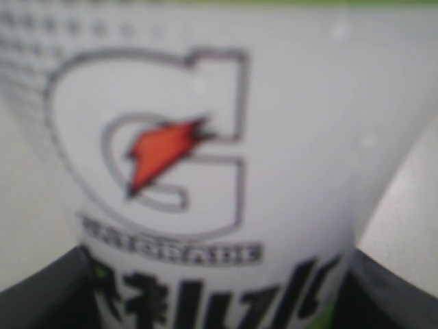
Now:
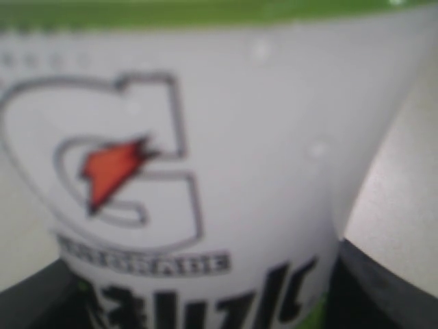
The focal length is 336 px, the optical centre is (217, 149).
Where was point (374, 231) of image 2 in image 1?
[378, 236]
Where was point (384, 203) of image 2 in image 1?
[390, 209]
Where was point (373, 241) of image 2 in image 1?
[377, 246]
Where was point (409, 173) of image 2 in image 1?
[416, 180]
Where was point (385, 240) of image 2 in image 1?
[390, 246]
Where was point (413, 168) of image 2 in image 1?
[421, 176]
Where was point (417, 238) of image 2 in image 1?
[421, 245]
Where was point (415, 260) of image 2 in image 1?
[418, 266]
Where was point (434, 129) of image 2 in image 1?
out of view
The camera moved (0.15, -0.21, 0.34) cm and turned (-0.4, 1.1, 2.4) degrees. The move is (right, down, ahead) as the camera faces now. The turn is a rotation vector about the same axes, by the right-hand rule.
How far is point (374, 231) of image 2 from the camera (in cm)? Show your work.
Match in image 1: (378, 236)
Lens distortion: small
Without the rotation = (378, 236) rotated by (0.4, -1.1, -2.4) degrees = (373, 226)
Disparity in y = 226 - 231 = -5 px, too small to triangulate
Estimated depth ≈ 18.8 cm
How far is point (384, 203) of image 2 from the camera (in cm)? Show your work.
Match in image 1: (390, 209)
Lens distortion: small
Without the rotation = (390, 209) rotated by (0.4, -1.1, -2.4) degrees = (384, 199)
Disparity in y = 199 - 203 = -4 px, too small to triangulate
Estimated depth ≈ 20.5 cm
